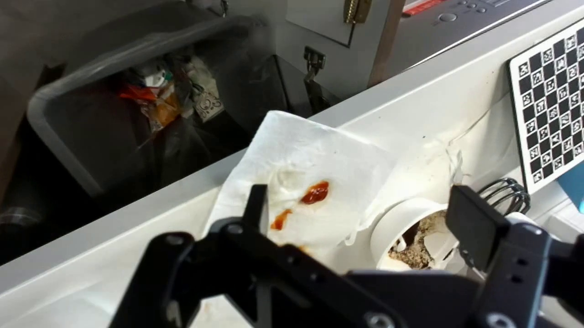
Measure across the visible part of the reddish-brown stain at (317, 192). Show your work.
Real size ≈ 3.5 cm
Edges: (301, 201), (328, 187)
Size in the image = √((328 - 301)² + (201 - 187)²) = 30 px
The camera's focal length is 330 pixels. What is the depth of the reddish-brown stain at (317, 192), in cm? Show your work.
Depth = focal length × real size / size in the image = 330 × 3.5 / 30 = 38.5 cm
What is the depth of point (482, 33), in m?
0.419
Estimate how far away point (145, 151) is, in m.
0.755
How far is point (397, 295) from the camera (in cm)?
8.7
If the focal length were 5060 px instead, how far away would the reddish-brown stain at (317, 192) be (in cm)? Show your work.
Depth = focal length × real size / size in the image = 5060 × 3.5 / 30 = 590.3 cm
